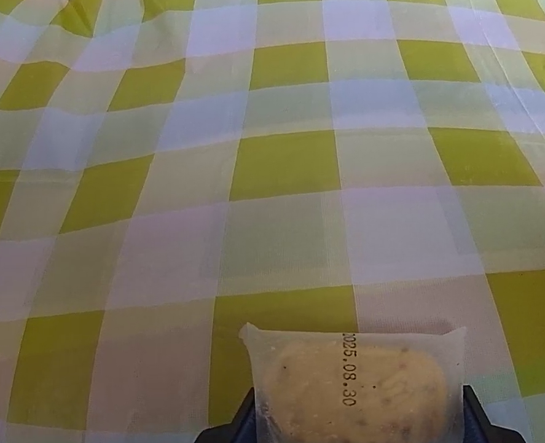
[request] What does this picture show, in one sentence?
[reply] It shows a tan, cookie-like item in a clear wrapper between dark gripper fingers, against a checked cloth.
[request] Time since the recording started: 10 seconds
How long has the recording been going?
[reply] The recording has been going for 10 seconds.
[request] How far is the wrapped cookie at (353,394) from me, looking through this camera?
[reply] Approximately 10 cm
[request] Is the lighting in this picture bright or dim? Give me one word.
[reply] Dim
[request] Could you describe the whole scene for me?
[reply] A checked cloth in yellow-green, grey and pale lilac covers the surface and fills most of the view. At the bottom edge is a pale tan, rounded item in a translucent wrapper with a date printed on it. Dark gripper fingers show on either side of it.
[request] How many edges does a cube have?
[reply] Twelve edges
